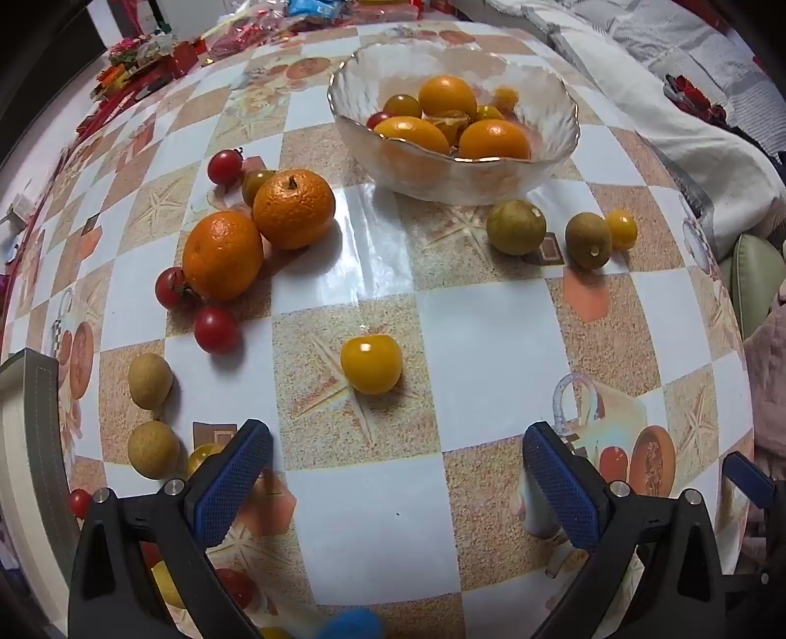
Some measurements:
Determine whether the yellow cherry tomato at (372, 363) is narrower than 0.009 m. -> no
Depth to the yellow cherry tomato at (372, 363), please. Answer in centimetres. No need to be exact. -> 10 cm
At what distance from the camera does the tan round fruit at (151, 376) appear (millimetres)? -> 98 mm
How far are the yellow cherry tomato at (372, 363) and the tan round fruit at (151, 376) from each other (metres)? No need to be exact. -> 0.10 m
